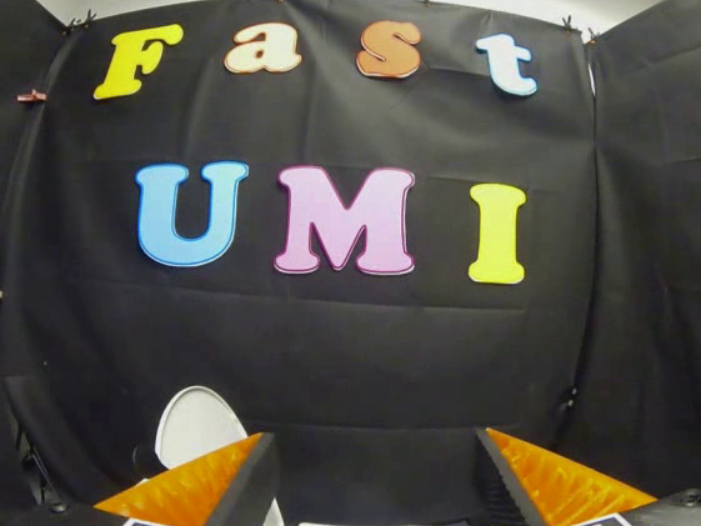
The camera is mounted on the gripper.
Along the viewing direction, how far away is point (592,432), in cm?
About 95.9 cm from the camera.
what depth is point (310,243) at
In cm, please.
It's about 101.3 cm away.
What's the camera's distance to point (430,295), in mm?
It's 1018 mm away.
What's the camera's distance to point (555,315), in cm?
104.1 cm.
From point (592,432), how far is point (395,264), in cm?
Straight line: 83.1 cm.
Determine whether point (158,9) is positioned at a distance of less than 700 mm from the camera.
No.
